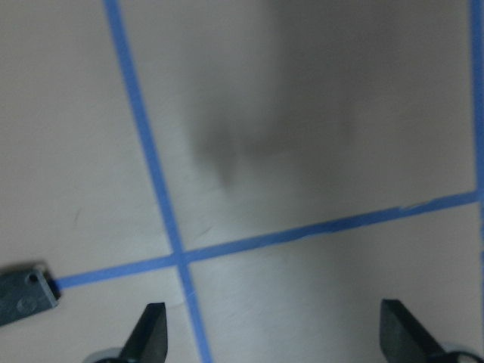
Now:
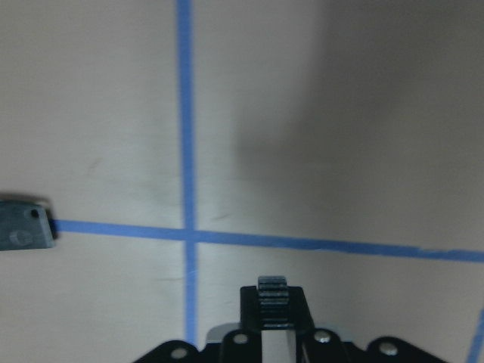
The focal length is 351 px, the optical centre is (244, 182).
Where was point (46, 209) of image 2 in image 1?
[43, 271]
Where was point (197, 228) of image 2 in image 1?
[185, 249]
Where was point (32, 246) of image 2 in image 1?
[39, 309]
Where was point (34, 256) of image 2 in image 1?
[44, 320]
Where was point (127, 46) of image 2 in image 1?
[76, 102]
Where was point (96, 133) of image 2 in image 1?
[70, 187]
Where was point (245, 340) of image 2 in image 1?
on the gripper
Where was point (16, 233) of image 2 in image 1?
[21, 302]
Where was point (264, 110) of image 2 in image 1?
[212, 122]
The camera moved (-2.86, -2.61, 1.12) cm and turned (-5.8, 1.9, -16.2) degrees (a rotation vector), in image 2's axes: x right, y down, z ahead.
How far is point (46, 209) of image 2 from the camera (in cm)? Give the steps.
Match in image 1: (43, 271)
Lens distortion: small
Without the rotation = (43, 271) rotated by (5.8, -1.9, 16.2) degrees = (18, 175)
Parallax in y = 175 - 209 = -34 px
Pixels from centre = 175 - 182 = -7 px
Depth = (focal length · move down - pixels from centre · move ahead) / parallax = (351 · (-2.61) - (-7) · 1.12) / (-34) = (-916.11 - (-7.84)) / (-34) = -908.27 / (-34) = 26.7 cm
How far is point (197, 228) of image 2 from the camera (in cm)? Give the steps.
Match in image 1: (185, 249)
Lens distortion: small
Without the rotation = (185, 249) rotated by (5.8, -1.9, 16.2) degrees = (163, 193)
Parallax in y = 193 - 228 = -35 px
Pixels from centre = 193 - 182 = 11 px
Depth = (focal length · move down - pixels from centre · move ahead) / parallax = (351 · (-2.61) - 11 · 1.12) / (-35) = (-916.11 - 12.32) / (-35) = -928.43 / (-35) = 26.5 cm
